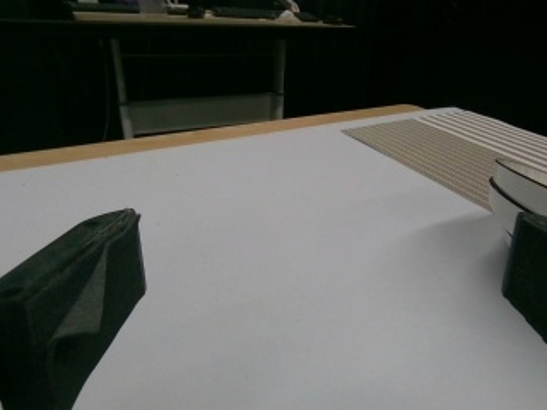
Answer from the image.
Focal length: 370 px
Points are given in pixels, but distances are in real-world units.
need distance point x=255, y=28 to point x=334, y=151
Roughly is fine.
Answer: Roughly 96 cm.
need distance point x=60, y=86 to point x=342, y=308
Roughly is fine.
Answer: Roughly 160 cm.
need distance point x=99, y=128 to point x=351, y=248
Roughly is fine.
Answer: Roughly 160 cm.
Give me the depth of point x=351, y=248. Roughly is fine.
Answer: It's 29 cm away.
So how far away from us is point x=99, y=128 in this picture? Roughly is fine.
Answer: 162 cm from the camera.
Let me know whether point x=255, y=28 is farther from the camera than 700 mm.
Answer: Yes
